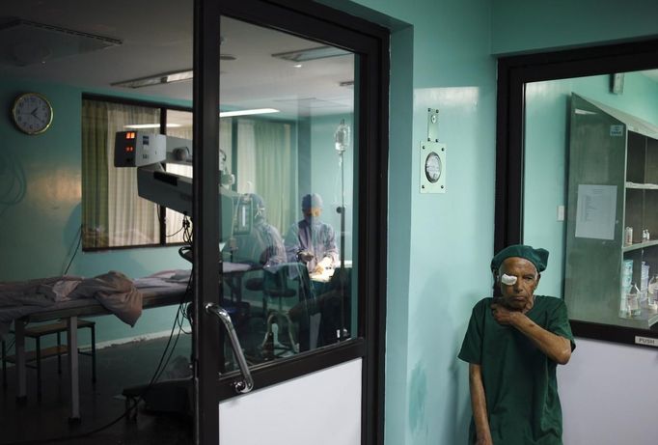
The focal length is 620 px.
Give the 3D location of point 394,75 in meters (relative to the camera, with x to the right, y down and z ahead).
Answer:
(0.27, -0.60, 2.52)

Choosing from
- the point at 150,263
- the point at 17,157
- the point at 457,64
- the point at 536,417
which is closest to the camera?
the point at 536,417

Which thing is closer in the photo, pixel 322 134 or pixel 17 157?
pixel 322 134

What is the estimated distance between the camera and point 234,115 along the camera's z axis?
6.67 feet

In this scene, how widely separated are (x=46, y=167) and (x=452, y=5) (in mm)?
4233

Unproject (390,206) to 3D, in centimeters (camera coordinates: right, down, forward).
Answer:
(25, -7, 255)

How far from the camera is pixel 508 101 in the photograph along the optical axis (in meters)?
2.95

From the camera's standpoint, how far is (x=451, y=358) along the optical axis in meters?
2.79

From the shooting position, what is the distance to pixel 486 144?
9.59ft

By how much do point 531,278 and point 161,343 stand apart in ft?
15.4

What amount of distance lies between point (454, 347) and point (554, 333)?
2.16 ft

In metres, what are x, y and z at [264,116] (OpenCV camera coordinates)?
(-0.24, -0.39, 2.29)

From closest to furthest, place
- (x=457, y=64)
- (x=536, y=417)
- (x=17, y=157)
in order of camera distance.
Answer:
(x=536, y=417)
(x=457, y=64)
(x=17, y=157)

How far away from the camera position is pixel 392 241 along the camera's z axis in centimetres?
254

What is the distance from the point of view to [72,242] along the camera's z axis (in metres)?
5.75

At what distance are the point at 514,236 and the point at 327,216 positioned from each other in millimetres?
1022

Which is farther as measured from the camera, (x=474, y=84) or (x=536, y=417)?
(x=474, y=84)

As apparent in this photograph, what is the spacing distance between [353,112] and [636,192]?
1327 mm

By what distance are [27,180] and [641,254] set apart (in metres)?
4.89

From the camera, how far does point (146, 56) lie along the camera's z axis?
15.5ft

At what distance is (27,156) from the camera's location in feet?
17.9

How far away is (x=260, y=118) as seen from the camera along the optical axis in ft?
7.42
